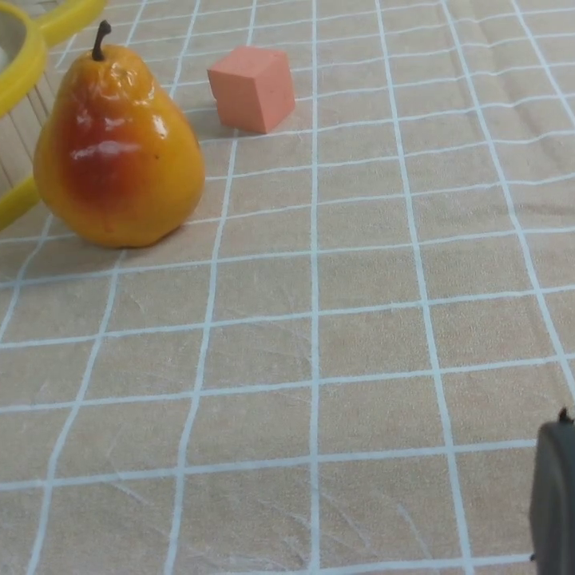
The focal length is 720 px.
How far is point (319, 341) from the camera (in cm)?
30.5
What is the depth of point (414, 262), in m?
0.335
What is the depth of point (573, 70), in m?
0.451
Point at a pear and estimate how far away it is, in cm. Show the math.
Location: (117, 152)
Edge pixels: (56, 93), (181, 224)
Apparent size = sqrt((181 - 56)^2 + (224 - 93)^2) = 181 px
Actual size: about 8.1 cm
Depth = focal length * actual size / apparent size = 720 * 8.1 / 181 = 32.2 cm
